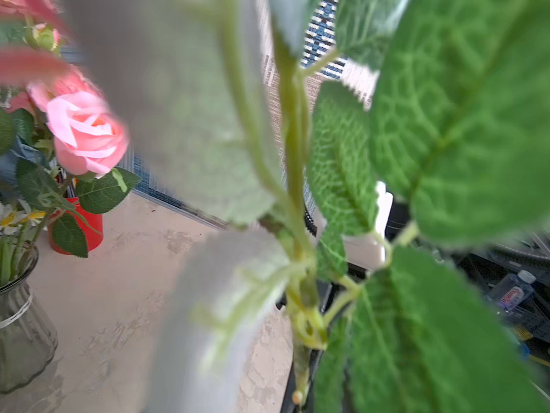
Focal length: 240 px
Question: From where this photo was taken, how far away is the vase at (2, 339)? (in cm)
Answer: Close to 32 cm.

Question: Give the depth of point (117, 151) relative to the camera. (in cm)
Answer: About 18 cm from the camera.

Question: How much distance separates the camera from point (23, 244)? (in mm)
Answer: I'd say 285 mm.

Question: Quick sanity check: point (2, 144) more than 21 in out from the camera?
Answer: no

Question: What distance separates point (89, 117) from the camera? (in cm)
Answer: Roughly 17 cm from the viewpoint.

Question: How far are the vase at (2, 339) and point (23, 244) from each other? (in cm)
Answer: Roughly 14 cm.

